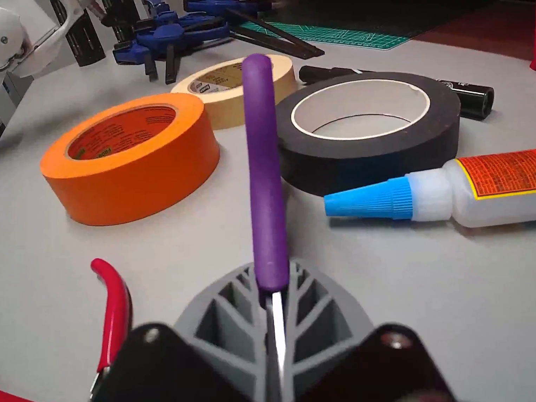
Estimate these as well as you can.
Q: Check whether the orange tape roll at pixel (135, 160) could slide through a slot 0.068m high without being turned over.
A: Yes.
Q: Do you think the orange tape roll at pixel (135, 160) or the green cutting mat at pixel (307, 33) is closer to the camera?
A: The orange tape roll.
